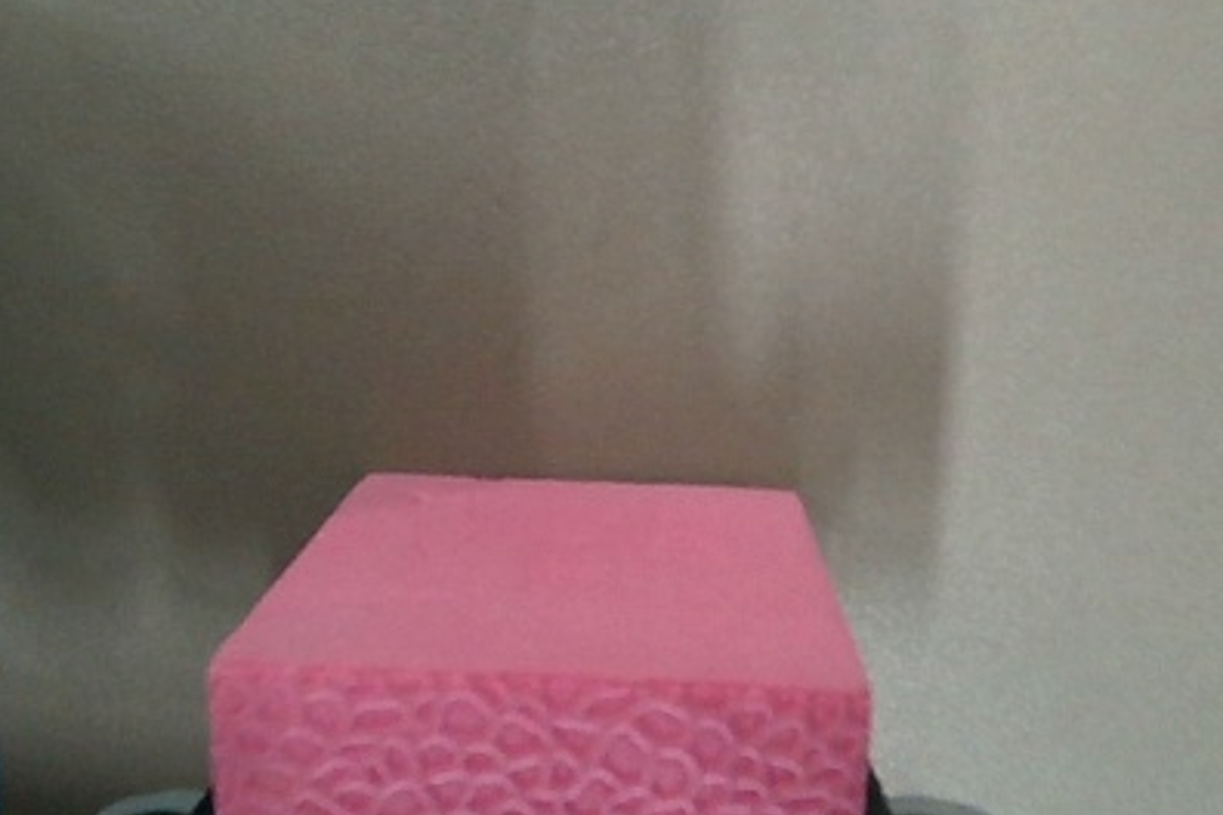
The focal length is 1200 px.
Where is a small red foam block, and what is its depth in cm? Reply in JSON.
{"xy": [545, 727], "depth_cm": 10.7}
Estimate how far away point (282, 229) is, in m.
0.158
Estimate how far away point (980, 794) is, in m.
0.174
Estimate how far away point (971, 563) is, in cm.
16.9
